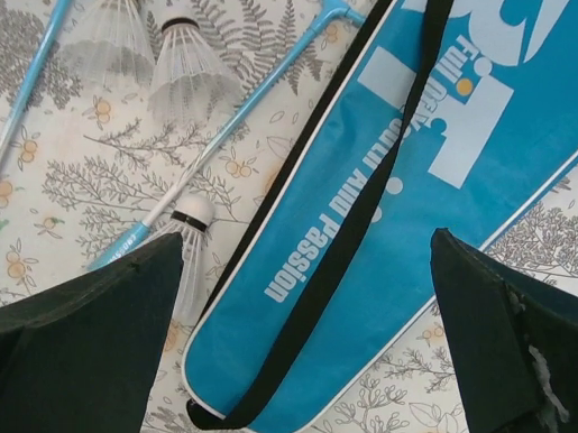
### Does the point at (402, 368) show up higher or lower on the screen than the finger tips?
lower

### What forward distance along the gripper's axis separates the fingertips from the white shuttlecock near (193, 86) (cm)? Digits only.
18.3

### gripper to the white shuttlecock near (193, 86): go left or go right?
left

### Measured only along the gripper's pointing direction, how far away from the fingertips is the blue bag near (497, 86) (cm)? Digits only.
17.3

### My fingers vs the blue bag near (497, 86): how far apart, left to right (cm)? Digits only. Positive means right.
+13.3

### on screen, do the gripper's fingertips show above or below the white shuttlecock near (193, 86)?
below

